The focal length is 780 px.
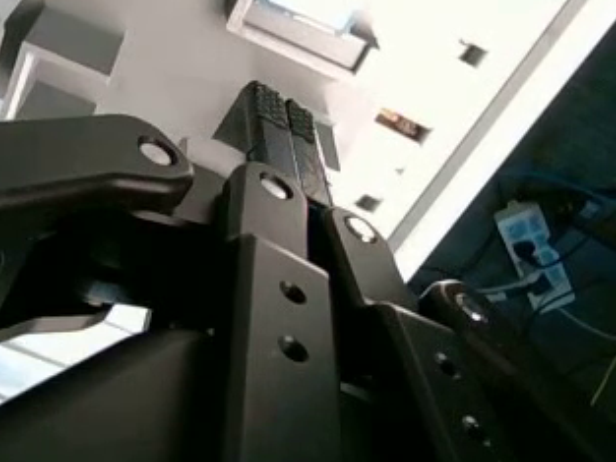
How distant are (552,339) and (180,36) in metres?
1.354

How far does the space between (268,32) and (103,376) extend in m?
0.237

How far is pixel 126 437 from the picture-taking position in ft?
0.242

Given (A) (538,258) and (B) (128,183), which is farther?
(A) (538,258)

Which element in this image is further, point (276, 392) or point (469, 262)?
point (469, 262)

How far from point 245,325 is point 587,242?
4.528ft

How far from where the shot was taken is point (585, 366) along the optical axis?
61.90 inches

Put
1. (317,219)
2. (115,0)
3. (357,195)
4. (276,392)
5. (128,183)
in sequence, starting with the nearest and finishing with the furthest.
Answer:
(276,392) < (128,183) < (317,219) < (115,0) < (357,195)

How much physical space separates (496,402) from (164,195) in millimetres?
57

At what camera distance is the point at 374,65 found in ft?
1.038

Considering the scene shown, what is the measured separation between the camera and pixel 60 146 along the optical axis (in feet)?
0.338

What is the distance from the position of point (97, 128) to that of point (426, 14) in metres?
0.225

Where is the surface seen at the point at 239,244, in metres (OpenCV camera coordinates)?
(-0.010, 0.002, 0.106)

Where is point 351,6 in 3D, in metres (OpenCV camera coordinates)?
(0.015, -0.083, 0.292)

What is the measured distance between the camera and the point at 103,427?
2.88 inches

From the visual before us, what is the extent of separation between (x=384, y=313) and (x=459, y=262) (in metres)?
1.344

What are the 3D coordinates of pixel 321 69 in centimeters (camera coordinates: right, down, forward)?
(0.5, -6.3, 30.5)

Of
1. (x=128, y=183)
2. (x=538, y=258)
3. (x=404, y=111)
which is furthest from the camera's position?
(x=538, y=258)

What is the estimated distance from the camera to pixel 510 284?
145.6 centimetres

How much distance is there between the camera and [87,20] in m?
0.298

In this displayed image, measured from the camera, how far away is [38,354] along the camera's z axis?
0.401 meters

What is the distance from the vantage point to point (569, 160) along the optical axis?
4.304 ft

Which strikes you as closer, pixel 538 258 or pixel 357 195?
pixel 357 195
